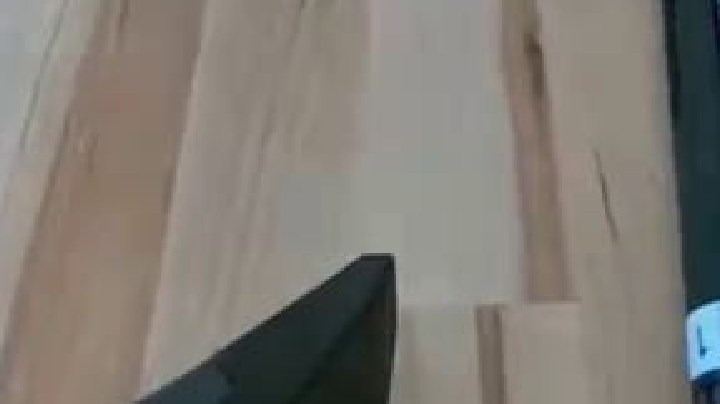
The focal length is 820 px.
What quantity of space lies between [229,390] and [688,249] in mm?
111

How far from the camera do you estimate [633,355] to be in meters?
0.154

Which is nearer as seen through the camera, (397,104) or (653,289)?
(653,289)

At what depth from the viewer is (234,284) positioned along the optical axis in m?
0.176

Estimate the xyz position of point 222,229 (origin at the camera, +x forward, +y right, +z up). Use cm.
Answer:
(18.3, -2.9, -0.6)

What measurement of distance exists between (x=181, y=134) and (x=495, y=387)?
95 millimetres

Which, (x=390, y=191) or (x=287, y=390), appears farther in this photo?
(x=390, y=191)

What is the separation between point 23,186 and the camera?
0.648 feet

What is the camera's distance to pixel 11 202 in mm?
196

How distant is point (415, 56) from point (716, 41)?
7.2 centimetres

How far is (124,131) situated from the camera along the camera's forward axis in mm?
202

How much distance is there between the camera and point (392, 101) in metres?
0.194

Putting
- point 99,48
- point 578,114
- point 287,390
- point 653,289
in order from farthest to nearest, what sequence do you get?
point 99,48 → point 578,114 → point 653,289 → point 287,390

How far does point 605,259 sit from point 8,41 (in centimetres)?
16.1

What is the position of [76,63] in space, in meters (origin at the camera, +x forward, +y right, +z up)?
(0.215, -0.070, 0.035)

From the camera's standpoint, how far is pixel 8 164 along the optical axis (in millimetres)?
201

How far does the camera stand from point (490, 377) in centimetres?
15.7

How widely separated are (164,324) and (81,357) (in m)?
0.017

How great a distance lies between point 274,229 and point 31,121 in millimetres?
70

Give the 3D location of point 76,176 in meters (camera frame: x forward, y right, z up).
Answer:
(0.197, -0.063, 0.006)

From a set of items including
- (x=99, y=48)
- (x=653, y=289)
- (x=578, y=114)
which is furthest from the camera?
(x=99, y=48)

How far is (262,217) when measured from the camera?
7.22 inches

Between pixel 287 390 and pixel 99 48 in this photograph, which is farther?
pixel 99 48
